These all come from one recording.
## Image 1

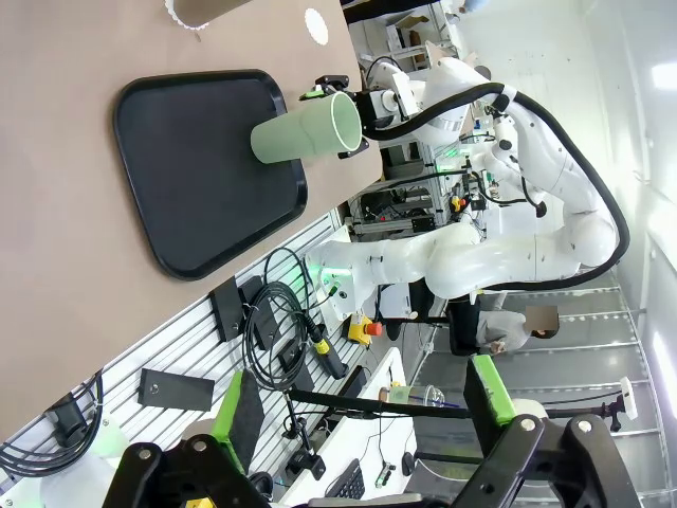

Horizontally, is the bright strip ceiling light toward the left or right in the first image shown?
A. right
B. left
A
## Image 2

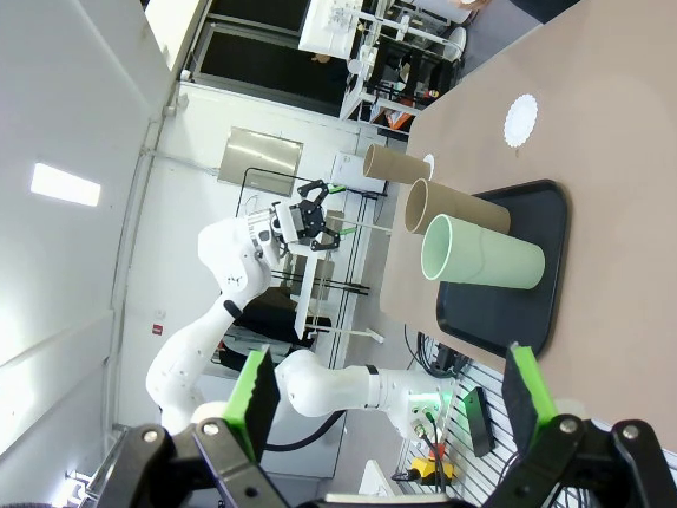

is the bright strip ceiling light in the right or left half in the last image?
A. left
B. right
A
